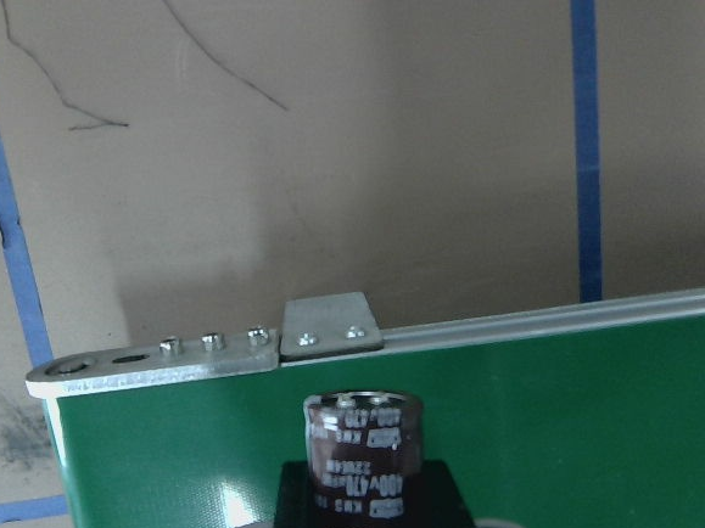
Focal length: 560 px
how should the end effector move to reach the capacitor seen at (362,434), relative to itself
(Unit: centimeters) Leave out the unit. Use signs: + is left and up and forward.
0.2, 2.9, -2.9
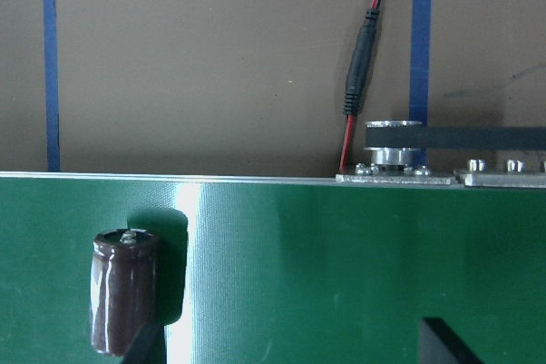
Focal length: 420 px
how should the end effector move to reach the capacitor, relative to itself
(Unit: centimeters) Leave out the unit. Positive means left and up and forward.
7.4, 1.1, 3.6
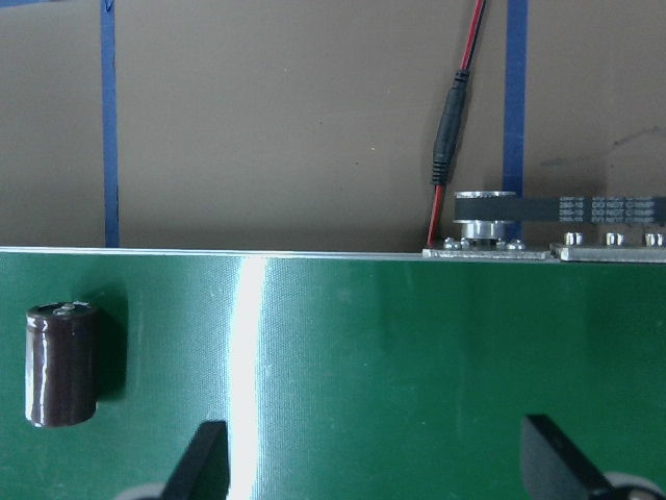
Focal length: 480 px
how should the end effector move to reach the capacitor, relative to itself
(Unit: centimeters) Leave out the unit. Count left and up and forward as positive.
14.1, 1.6, 6.8
